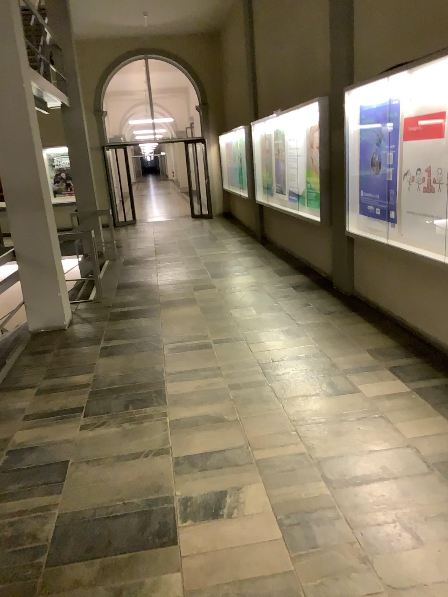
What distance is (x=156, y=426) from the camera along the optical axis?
124 inches

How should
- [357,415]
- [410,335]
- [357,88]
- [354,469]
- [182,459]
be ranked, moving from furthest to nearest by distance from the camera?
[357,88] → [410,335] → [357,415] → [182,459] → [354,469]

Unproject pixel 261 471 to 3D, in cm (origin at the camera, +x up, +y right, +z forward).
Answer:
(-95, 20, 262)

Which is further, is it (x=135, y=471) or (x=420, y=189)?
(x=420, y=189)

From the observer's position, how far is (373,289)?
4988mm

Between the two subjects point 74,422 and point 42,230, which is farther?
point 42,230

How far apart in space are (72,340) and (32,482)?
2.26 metres

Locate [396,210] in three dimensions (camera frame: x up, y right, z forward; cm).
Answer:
(72, 153, 434)

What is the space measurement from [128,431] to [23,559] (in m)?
1.05

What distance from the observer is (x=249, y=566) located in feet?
6.61

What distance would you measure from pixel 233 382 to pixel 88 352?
1543 mm

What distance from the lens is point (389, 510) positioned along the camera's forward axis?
2.26 meters

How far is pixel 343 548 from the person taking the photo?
2.07m

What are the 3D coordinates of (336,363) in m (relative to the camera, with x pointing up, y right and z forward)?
(-0.56, 0.89, 3.87)

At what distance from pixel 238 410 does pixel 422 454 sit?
1161mm

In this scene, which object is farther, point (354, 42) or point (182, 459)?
point (354, 42)

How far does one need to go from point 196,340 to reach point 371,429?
2021 mm

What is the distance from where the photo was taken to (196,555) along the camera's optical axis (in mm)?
2094

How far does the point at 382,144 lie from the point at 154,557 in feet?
12.4

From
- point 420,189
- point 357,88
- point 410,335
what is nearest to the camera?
point 420,189

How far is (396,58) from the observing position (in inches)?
160

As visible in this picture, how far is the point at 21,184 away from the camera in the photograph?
4.89 metres

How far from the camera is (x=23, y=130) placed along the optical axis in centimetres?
484
